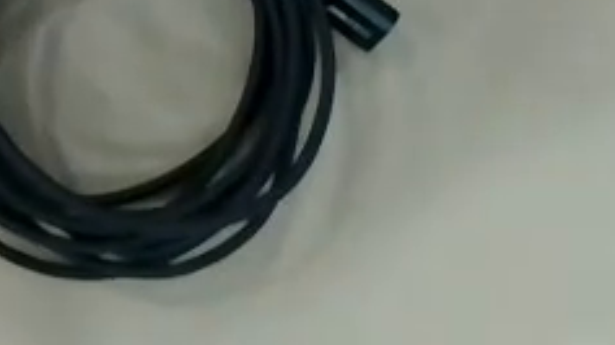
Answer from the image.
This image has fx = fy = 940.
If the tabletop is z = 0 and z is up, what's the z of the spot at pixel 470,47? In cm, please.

0.0 centimetres

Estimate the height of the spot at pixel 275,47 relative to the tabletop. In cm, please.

1.5 centimetres

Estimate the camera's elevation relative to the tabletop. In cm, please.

28.9 centimetres

